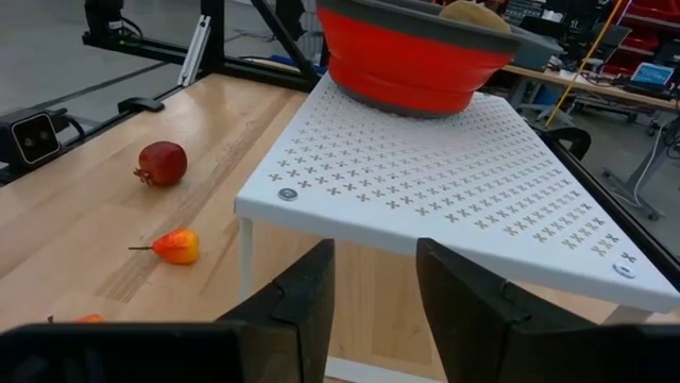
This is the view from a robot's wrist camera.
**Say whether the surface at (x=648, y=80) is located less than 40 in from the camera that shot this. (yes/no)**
no

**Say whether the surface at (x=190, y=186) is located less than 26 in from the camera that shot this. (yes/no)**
yes

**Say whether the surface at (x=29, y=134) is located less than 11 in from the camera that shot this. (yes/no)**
no

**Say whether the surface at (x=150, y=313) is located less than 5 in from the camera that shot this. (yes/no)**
no

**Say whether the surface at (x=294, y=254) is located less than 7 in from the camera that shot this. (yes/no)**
no

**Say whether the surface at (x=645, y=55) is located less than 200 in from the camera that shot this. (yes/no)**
yes

